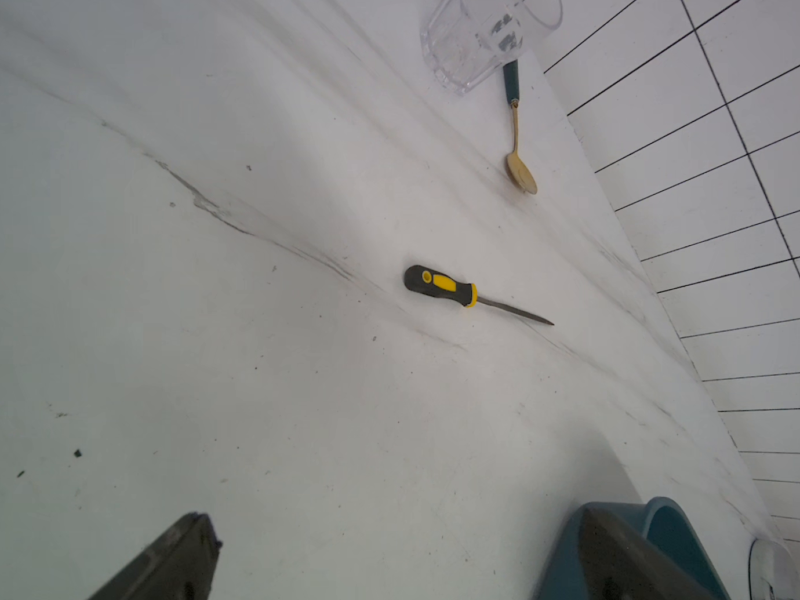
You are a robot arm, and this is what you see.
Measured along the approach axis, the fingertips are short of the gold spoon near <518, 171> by 318 mm.
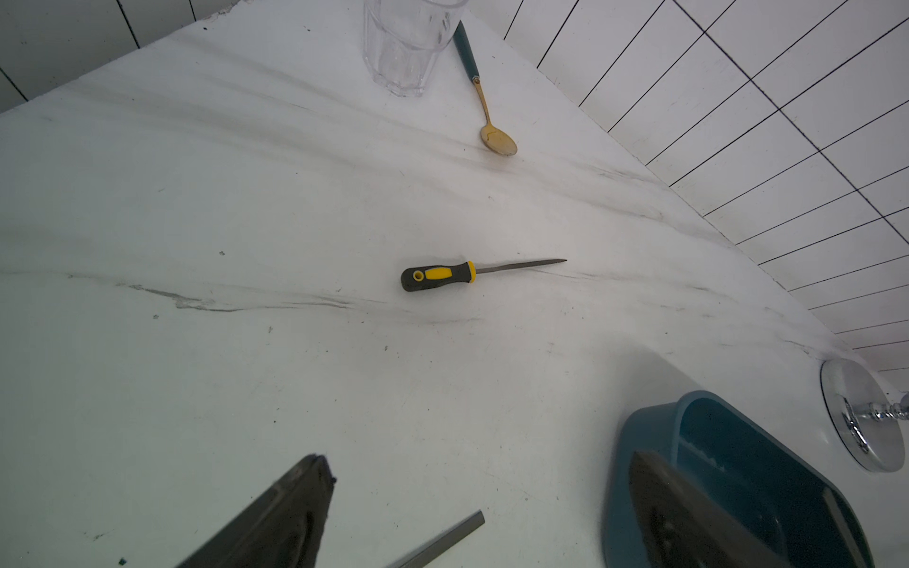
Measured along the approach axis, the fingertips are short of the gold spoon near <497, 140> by 300 mm.
